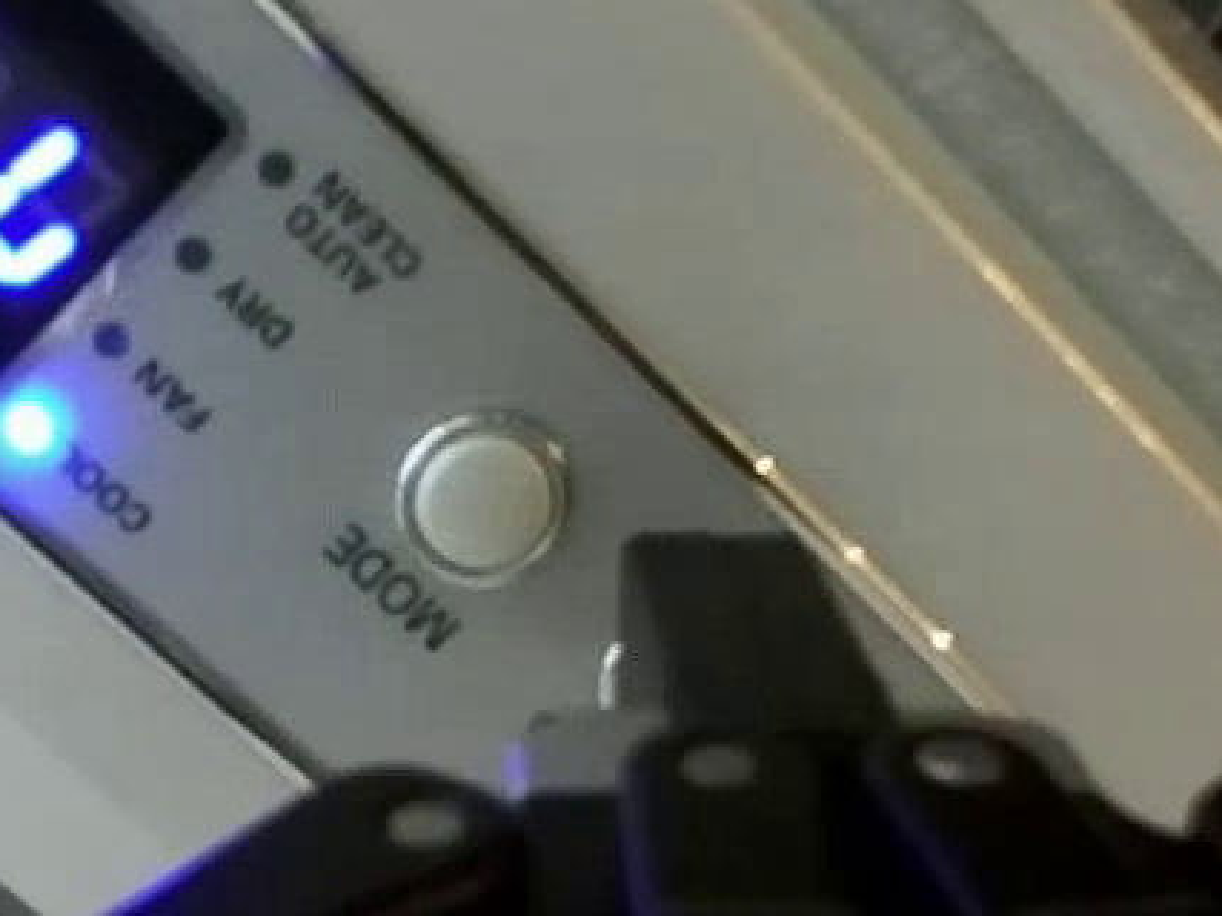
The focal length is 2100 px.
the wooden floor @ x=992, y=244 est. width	no wooden floor in this image
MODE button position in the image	x=485, y=502
